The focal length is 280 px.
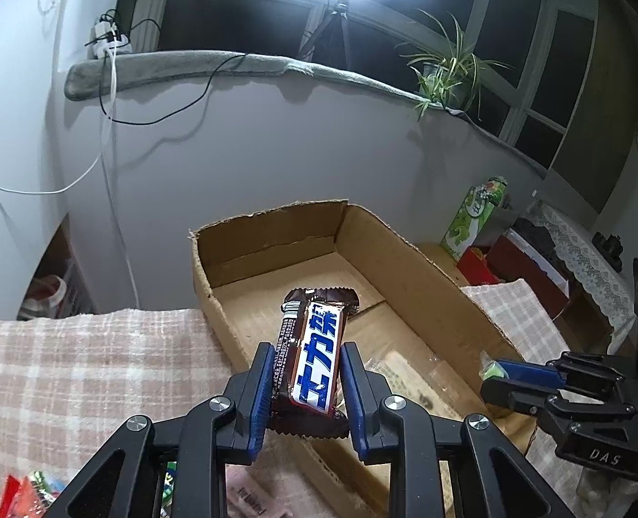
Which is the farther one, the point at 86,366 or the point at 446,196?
the point at 446,196

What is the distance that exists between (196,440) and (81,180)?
621 mm

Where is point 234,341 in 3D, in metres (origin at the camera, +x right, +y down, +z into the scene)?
(-0.043, 0.042, 0.135)

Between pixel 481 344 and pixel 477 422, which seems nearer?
pixel 477 422

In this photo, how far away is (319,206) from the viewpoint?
261 millimetres

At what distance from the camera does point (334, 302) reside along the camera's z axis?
0.138 m

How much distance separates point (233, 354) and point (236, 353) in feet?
0.044

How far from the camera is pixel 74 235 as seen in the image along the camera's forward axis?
0.469 m

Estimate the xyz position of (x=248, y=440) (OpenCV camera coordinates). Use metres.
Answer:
(-0.019, 0.051, 0.064)

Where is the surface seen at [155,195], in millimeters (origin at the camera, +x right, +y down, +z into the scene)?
(-341, -141, 507)

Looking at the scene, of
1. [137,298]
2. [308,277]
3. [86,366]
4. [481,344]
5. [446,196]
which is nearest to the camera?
[86,366]

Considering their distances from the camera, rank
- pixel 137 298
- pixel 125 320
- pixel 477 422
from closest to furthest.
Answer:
1. pixel 477 422
2. pixel 125 320
3. pixel 137 298

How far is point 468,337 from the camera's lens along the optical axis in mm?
209

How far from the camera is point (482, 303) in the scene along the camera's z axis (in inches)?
12.55

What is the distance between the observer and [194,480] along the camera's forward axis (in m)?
0.043

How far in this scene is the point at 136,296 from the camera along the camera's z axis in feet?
2.086

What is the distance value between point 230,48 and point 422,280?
1264mm

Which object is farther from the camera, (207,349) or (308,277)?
(308,277)

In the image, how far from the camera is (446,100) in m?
0.494

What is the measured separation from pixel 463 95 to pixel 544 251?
2.312 ft

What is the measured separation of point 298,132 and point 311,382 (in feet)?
1.757

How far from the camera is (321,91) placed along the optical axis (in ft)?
1.605

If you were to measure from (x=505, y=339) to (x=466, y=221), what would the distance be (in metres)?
0.763
